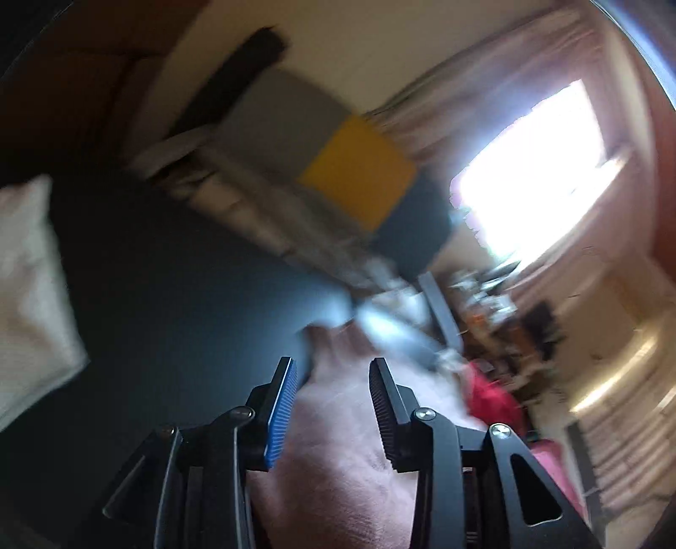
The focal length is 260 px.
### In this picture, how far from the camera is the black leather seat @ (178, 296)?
30.5cm.

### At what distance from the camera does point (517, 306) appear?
162.3cm.

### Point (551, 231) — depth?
136.2cm.

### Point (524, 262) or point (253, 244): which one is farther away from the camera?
Point (524, 262).

